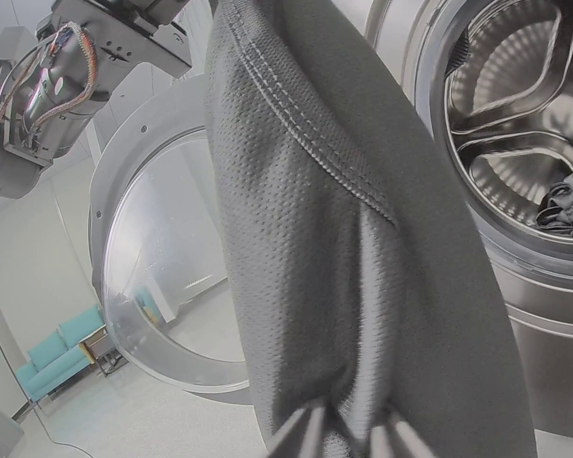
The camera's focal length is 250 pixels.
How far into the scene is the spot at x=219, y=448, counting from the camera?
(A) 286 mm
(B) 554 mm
(B) 554 mm
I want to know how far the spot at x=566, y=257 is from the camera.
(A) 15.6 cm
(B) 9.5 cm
(A) 15.6 cm
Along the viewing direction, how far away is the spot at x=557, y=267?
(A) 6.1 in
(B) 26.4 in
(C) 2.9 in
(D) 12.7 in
(A) 6.1 in
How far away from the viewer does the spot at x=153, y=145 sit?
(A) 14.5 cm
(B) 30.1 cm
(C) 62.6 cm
(B) 30.1 cm
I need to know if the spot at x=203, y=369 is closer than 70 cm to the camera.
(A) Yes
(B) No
(A) Yes
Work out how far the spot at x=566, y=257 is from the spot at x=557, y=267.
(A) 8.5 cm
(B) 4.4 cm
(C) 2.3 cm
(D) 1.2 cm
(C) 2.3 cm
